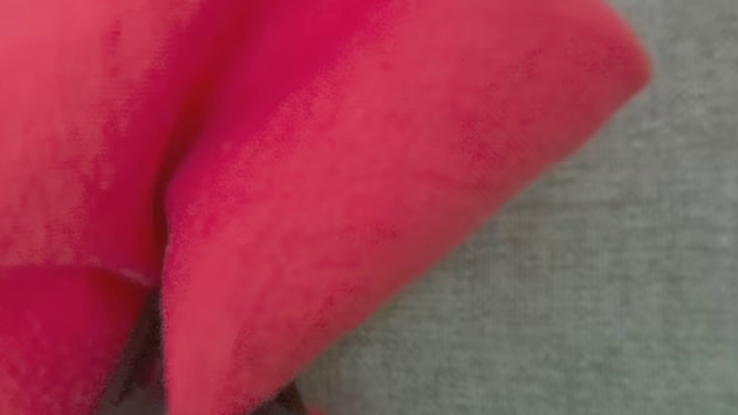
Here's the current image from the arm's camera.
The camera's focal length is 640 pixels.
From the viewpoint of this photo, the surface at (695, 214) is 8.1 centimeters away.
The estimated depth of the surface at (448, 390) from the camera is 8.4 centimeters.
The surface at (615, 357) sits 8.0 centimeters from the camera.
A straight line from the surface at (533, 290) to the surface at (695, 214) would be 1.9 centimeters long.
